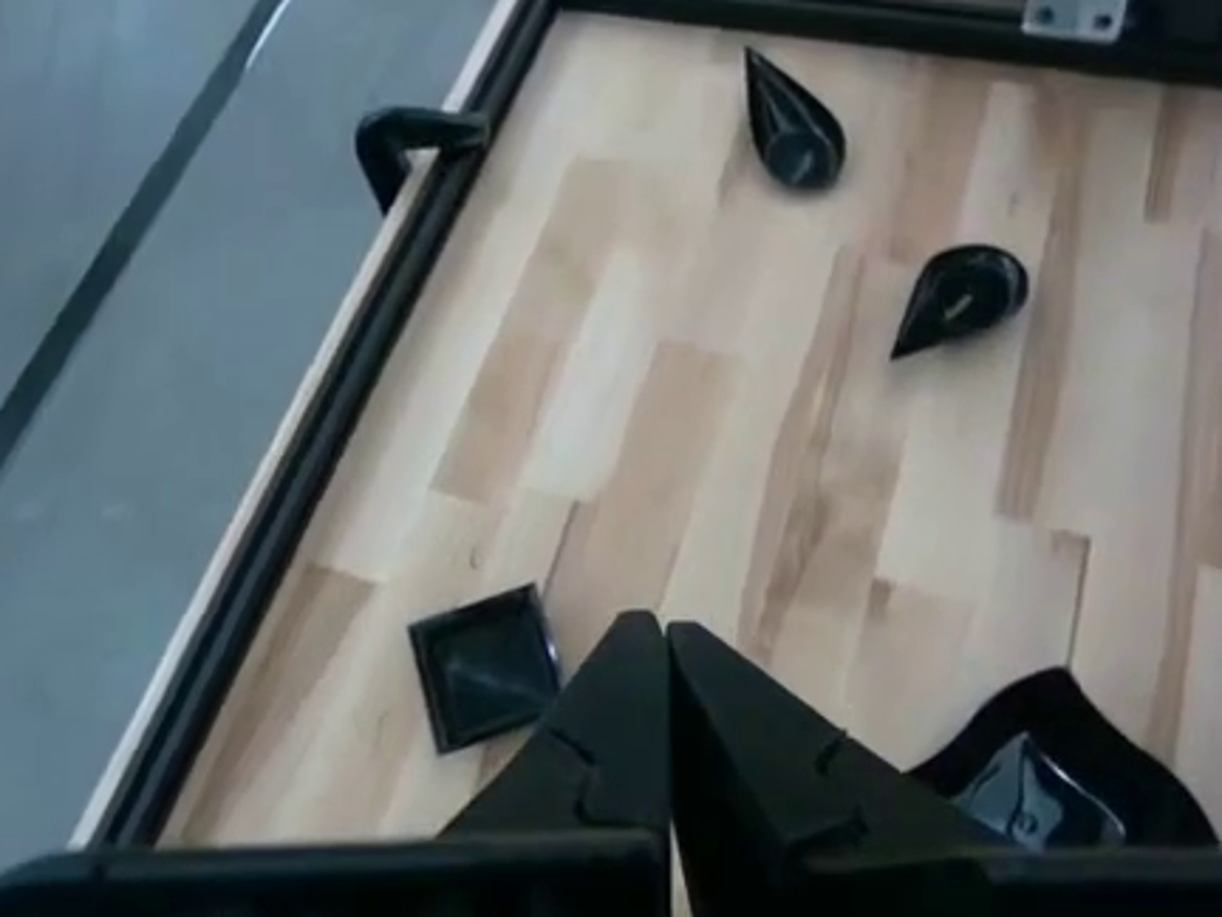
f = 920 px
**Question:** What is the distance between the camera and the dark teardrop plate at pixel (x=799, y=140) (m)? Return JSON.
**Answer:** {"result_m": 0.503}

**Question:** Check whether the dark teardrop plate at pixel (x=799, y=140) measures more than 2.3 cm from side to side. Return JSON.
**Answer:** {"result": true}

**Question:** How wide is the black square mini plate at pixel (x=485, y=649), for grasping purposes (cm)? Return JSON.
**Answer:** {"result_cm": 6.0}

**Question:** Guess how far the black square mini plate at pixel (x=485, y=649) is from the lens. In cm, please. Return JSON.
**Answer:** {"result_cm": 41.5}

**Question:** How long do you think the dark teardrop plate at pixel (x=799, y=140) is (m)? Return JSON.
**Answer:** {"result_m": 0.071}

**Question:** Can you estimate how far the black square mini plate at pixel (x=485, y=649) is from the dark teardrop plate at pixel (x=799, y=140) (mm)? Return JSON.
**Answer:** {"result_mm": 324}

